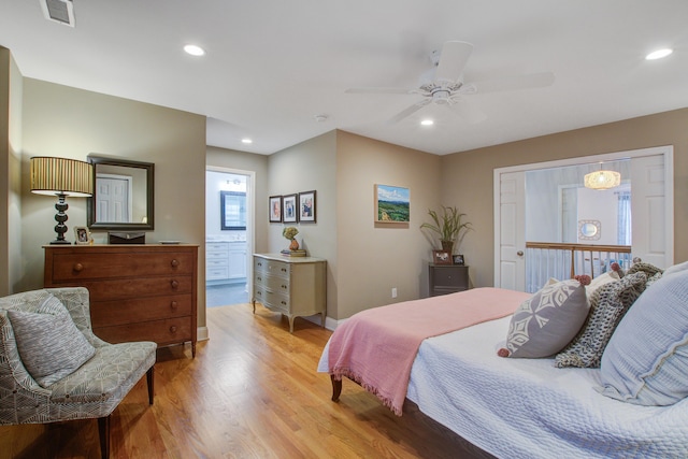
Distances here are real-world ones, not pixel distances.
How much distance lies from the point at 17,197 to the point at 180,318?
152 cm

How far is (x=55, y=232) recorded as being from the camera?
2.62 metres

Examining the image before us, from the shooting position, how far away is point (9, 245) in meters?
2.22

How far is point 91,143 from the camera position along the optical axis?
2814mm

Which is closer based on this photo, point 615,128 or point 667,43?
point 667,43

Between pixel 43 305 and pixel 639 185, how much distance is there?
5105 millimetres

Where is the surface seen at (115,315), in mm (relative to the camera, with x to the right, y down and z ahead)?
(-1806, 680, 2514)

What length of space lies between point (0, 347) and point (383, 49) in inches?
102

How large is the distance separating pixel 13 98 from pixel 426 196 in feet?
14.8

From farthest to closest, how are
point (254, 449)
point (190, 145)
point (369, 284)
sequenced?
point (369, 284) > point (190, 145) > point (254, 449)

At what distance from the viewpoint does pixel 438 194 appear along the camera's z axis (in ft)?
16.7

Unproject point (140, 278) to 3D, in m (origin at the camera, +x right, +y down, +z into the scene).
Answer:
(-1.68, 0.41, 2.63)

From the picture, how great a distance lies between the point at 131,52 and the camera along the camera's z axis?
216cm

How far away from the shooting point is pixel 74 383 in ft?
5.08

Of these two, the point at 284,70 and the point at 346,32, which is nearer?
the point at 346,32

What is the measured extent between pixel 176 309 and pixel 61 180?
131 centimetres

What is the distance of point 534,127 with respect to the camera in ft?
12.1

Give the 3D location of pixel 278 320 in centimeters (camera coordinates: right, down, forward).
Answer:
(-86, 121, 420)

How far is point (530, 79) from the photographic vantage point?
1.91 m

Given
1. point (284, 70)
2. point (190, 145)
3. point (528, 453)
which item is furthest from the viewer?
point (190, 145)

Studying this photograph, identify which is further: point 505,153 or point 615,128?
point 505,153

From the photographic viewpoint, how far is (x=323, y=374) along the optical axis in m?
2.62

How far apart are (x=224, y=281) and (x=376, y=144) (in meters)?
4.52
